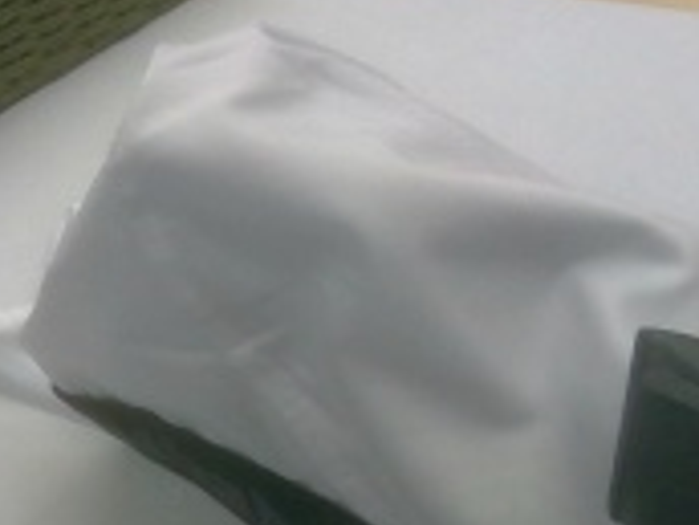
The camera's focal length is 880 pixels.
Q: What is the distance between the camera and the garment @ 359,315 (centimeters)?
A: Estimated at 16.2 centimeters.
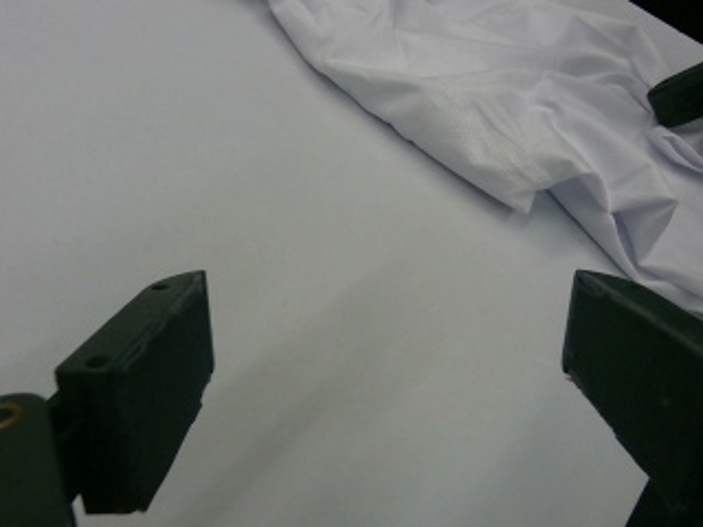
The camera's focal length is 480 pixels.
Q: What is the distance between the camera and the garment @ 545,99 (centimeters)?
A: Estimated at 27.9 centimeters.
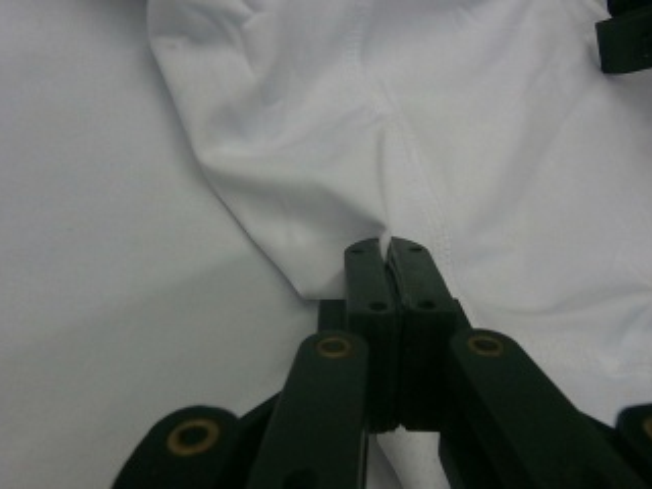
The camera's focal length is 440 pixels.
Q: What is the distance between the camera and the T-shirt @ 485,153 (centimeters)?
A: Estimated at 16.7 centimeters.
